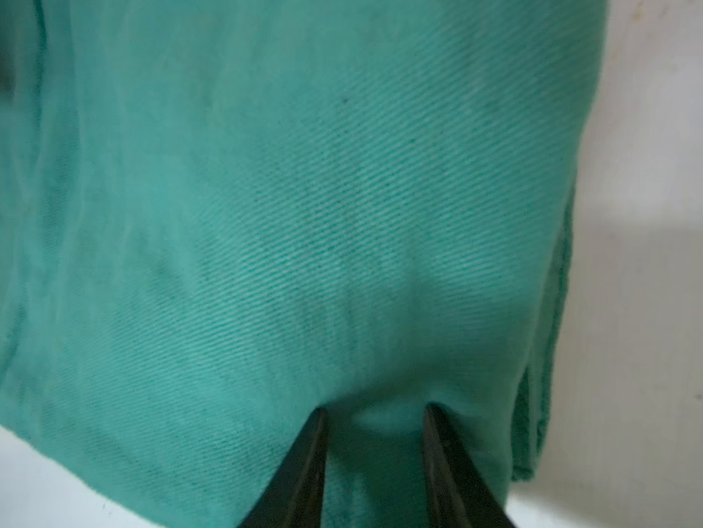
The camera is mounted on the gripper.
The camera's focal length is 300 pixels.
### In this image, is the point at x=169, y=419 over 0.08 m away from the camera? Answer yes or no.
Yes.

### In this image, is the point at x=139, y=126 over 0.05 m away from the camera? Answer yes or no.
Yes.

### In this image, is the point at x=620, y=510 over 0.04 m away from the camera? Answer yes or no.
Yes.

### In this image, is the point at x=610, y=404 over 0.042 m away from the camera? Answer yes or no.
Yes.

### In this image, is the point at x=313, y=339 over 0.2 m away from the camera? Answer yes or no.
No.

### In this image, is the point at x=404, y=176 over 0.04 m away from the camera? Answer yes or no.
Yes.

